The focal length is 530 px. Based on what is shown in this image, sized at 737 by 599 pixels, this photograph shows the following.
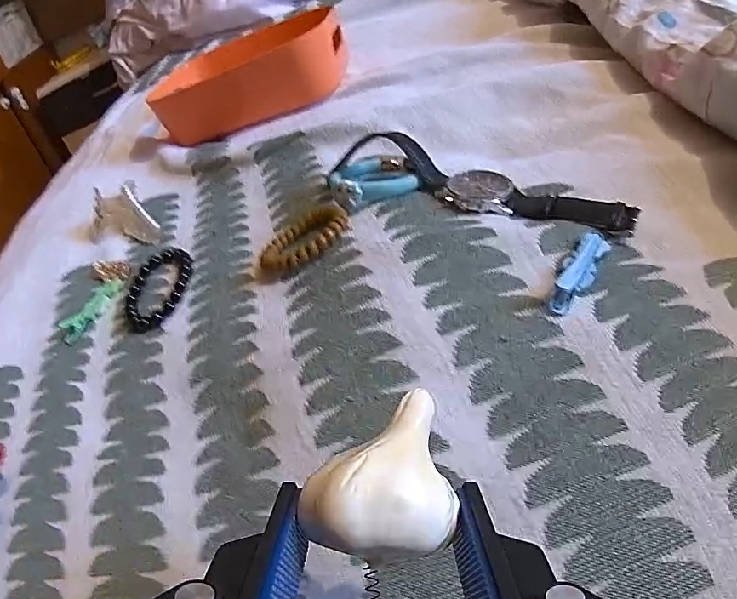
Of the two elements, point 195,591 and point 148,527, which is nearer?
point 195,591

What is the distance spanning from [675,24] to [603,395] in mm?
347

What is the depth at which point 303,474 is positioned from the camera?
7.71 inches

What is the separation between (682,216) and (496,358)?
0.149 m

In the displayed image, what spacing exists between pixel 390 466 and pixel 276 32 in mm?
564

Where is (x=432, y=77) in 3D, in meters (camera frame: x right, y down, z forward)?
(0.057, -0.206, 0.454)

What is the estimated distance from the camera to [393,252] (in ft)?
0.857

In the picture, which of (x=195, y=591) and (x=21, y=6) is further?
(x=21, y=6)

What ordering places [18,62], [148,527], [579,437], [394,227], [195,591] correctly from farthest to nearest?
1. [18,62]
2. [394,227]
3. [148,527]
4. [579,437]
5. [195,591]

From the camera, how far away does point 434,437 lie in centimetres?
18.9

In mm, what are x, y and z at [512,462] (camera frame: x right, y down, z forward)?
(51, 57, 175)

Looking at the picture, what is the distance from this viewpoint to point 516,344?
20.9 cm

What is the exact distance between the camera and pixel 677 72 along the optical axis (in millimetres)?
314

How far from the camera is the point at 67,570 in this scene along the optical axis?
0.196 m

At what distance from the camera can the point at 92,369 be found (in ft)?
0.982

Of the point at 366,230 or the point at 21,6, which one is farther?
the point at 21,6

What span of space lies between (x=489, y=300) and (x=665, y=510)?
0.115 metres

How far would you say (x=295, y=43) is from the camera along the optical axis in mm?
422

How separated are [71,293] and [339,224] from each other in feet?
0.762

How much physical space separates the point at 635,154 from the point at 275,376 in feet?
0.848

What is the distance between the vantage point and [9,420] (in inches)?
11.09

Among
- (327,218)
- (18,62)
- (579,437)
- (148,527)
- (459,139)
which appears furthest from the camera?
(18,62)

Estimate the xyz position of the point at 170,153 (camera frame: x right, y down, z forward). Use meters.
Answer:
(-0.193, -0.147, 0.481)
